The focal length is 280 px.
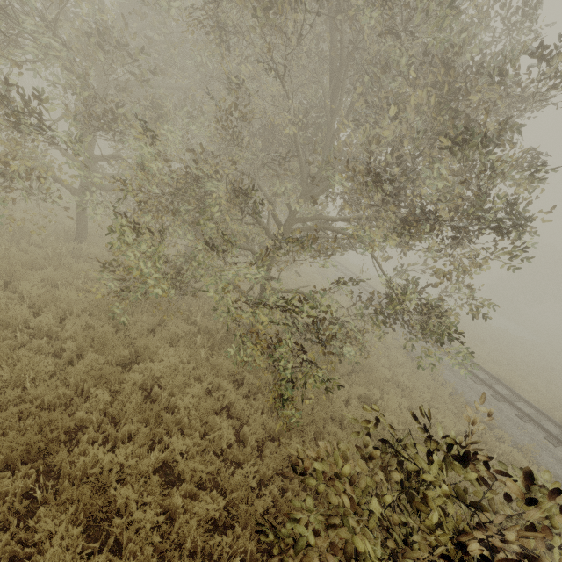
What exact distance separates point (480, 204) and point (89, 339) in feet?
27.5

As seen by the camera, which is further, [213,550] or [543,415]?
[543,415]

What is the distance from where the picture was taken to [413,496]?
318 cm

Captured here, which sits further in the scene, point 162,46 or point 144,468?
point 162,46

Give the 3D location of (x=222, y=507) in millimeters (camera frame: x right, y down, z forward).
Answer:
(-946, 3662, 4551)

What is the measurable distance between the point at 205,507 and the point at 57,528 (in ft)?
6.09

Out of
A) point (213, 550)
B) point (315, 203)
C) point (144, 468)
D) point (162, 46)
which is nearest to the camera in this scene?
point (213, 550)

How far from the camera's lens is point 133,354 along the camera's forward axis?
709 centimetres

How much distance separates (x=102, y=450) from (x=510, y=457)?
36.7 feet

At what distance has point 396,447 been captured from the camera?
4.13m

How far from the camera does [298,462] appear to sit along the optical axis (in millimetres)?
3514

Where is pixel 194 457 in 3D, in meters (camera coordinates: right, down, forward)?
(-1.63, 3.32, 5.30)

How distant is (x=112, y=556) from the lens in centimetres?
385

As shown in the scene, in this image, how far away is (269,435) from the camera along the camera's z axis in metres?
6.63

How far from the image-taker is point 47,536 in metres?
3.65

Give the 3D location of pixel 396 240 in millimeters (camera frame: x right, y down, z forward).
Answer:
(2119, -749, 5156)

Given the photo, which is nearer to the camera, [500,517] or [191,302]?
[500,517]

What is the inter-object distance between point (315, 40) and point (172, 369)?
9096mm

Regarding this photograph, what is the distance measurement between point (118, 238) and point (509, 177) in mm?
6955

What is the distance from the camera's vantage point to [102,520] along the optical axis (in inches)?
163

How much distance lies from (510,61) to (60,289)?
1098cm

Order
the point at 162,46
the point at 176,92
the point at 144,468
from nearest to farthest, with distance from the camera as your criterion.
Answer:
1. the point at 144,468
2. the point at 162,46
3. the point at 176,92

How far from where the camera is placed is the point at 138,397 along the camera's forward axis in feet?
18.5
